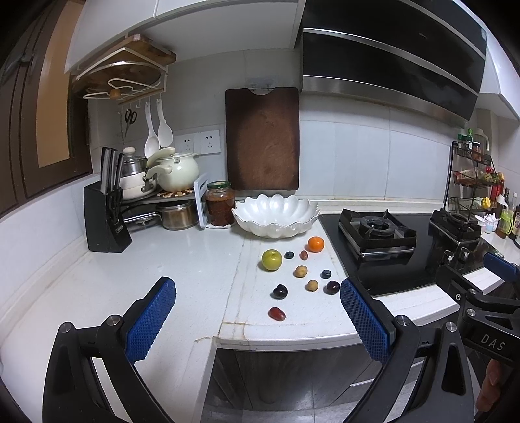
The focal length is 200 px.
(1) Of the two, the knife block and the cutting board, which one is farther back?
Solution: cutting board
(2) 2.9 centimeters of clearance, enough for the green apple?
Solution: no
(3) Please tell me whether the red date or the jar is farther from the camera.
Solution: jar
